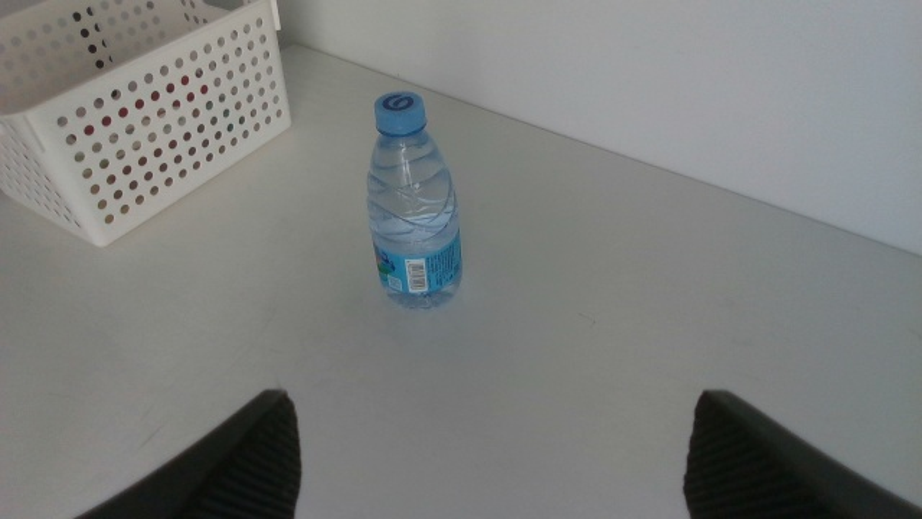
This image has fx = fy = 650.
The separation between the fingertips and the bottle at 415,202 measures 13 inches.
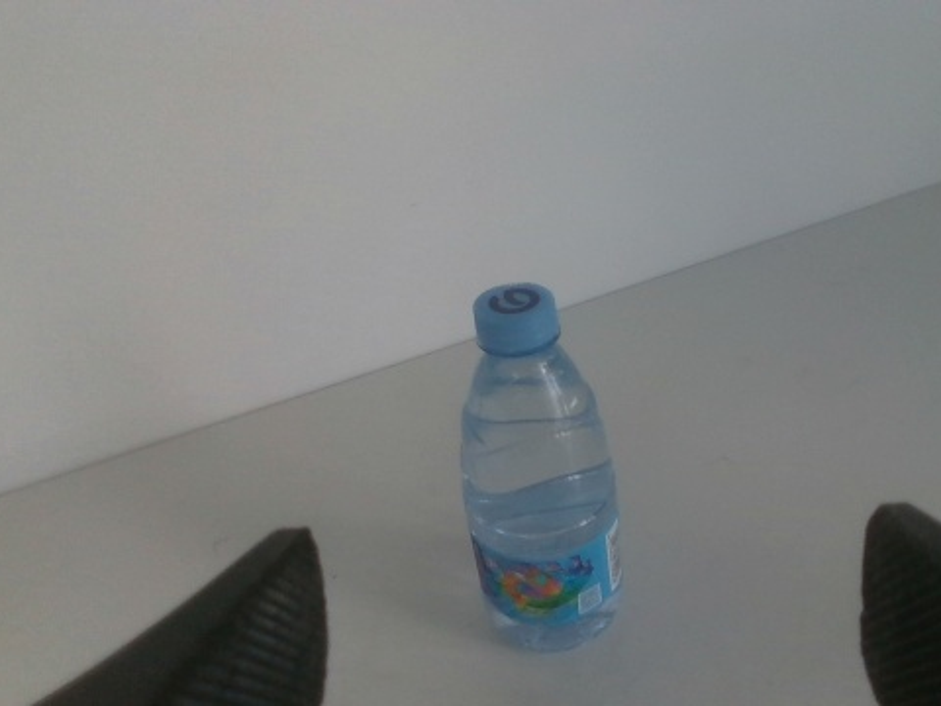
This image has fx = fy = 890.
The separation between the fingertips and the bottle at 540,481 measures 9 inches.
